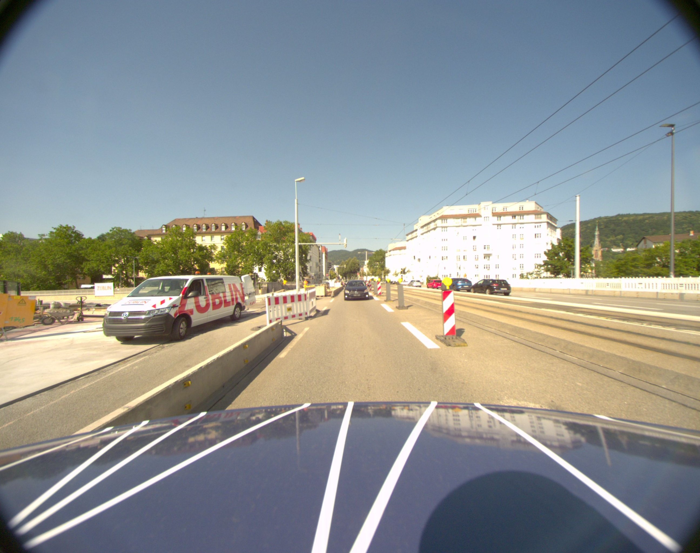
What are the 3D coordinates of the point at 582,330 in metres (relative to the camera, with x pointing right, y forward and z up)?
(6.12, 6.50, -1.35)

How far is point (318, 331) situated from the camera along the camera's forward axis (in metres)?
7.88

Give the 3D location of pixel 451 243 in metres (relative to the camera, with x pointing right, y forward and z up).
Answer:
(29.53, 72.79, 10.52)

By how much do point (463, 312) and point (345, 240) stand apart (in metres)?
17.2

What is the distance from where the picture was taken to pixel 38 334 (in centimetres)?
925

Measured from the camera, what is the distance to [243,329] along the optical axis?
8908 mm

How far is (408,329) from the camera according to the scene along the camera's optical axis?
7796 mm

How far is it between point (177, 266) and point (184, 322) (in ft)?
201

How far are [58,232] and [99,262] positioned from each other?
15271 mm

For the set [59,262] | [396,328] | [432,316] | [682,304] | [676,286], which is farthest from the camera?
[59,262]

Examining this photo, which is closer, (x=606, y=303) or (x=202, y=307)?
(x=202, y=307)

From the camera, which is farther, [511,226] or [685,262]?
[511,226]

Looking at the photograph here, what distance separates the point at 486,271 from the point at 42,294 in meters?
92.5

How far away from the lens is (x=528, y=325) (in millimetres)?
7132

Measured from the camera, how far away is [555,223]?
246ft

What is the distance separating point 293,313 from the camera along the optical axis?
490 inches

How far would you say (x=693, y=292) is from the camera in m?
14.3

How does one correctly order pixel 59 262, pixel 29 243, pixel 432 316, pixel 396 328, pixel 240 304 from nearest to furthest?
pixel 396 328
pixel 432 316
pixel 240 304
pixel 59 262
pixel 29 243

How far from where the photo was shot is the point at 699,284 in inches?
554

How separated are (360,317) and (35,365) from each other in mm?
8953

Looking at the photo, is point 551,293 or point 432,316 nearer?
point 432,316

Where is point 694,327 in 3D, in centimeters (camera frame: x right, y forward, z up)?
(921, 659, -131)

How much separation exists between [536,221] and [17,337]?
8889 centimetres
